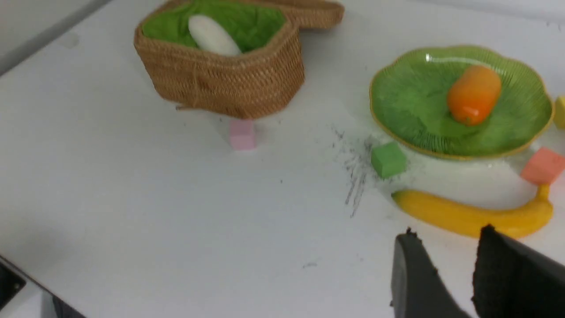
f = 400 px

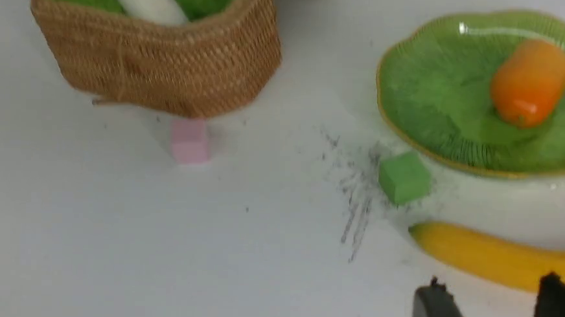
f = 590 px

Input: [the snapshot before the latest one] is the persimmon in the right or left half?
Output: Right.
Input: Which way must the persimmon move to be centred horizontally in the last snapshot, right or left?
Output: Left.
